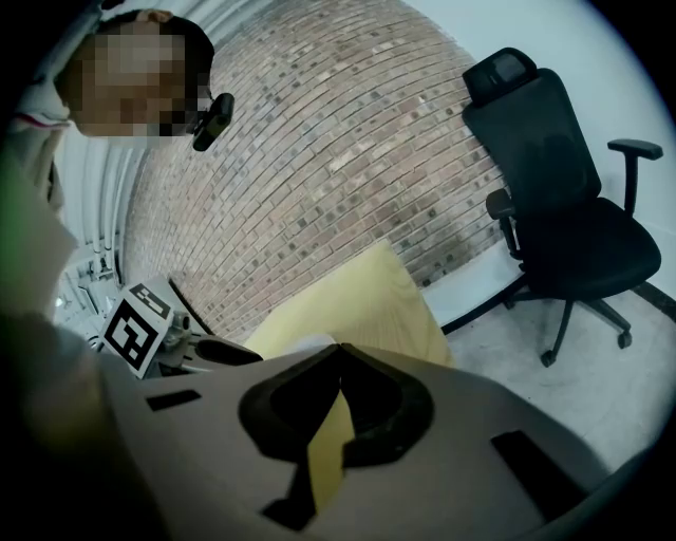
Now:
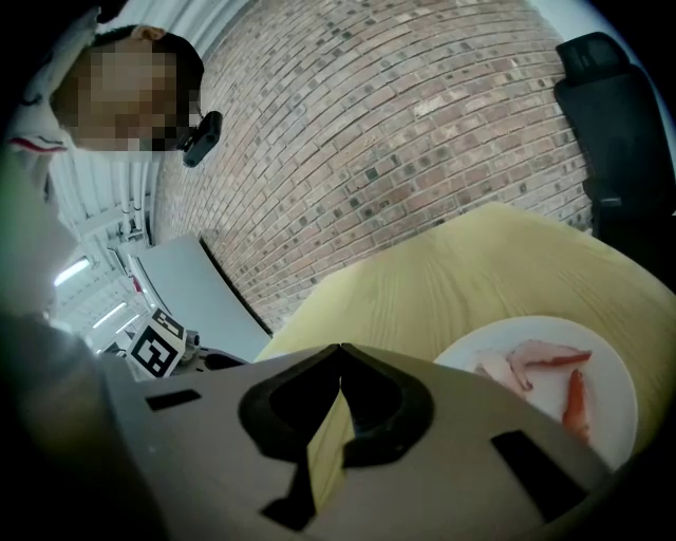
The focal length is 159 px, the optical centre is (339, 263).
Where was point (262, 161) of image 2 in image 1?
[218, 214]
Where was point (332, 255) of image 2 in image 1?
[282, 289]
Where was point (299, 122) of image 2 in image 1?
[244, 182]
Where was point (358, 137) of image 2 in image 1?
[289, 195]
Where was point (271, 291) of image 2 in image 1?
[237, 324]
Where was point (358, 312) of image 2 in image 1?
[276, 334]
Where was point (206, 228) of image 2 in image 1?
[174, 270]
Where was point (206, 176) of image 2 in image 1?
[172, 224]
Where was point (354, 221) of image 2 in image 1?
[294, 260]
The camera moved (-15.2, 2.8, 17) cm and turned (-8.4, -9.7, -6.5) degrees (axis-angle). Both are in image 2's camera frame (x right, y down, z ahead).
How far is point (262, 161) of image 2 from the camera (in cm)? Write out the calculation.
Same point in image 1: (218, 214)
Lens distortion: too large to triangulate
Estimated depth: about 66.9 cm
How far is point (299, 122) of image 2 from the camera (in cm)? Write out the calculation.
Same point in image 1: (244, 182)
Lens distortion: too large to triangulate
Estimated depth: about 53.7 cm
